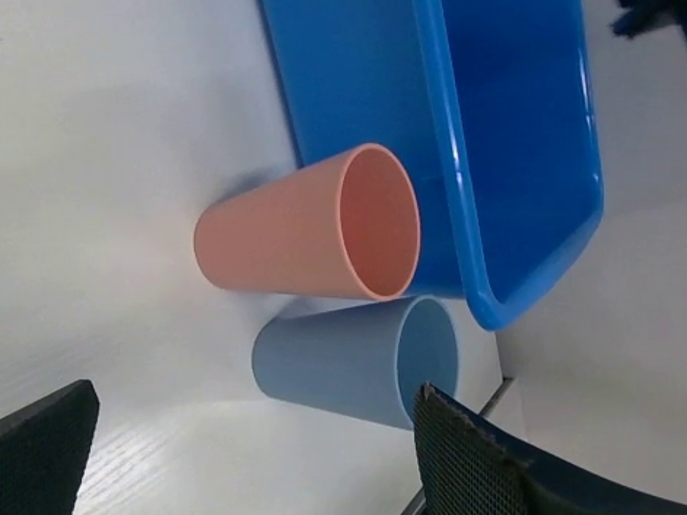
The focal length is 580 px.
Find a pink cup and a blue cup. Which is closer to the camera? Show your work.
Pink cup: at (330, 231), depth: about 28.9 cm
Blue cup: at (359, 362), depth: about 34.6 cm
Depths: 28.9 < 34.6
Closer to the camera: pink cup
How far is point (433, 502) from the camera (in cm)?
12.7
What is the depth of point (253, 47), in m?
0.429
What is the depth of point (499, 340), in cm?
79.5
